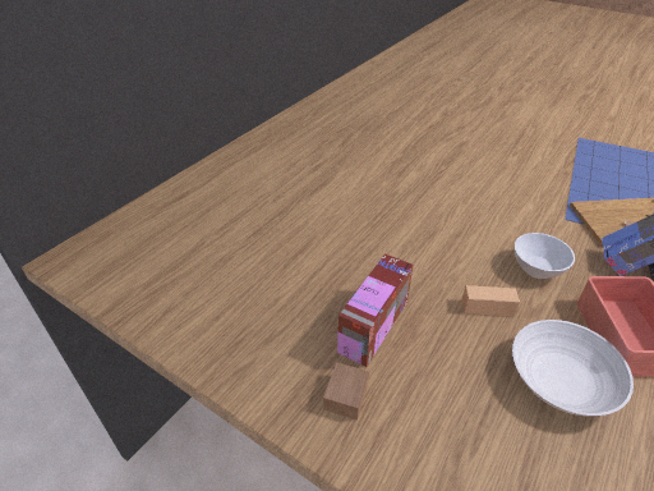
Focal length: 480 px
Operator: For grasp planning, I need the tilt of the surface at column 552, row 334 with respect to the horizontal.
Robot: approx. 51°
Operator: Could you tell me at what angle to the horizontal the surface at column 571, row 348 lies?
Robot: approx. 37°
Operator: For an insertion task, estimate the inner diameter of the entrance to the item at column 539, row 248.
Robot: approx. 8.0 cm
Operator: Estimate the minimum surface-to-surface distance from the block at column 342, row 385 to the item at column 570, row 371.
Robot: approx. 17.2 cm
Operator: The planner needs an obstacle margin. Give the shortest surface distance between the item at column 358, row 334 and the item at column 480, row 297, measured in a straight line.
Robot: approx. 7.8 cm
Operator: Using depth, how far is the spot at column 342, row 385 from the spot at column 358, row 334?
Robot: approx. 6.1 cm
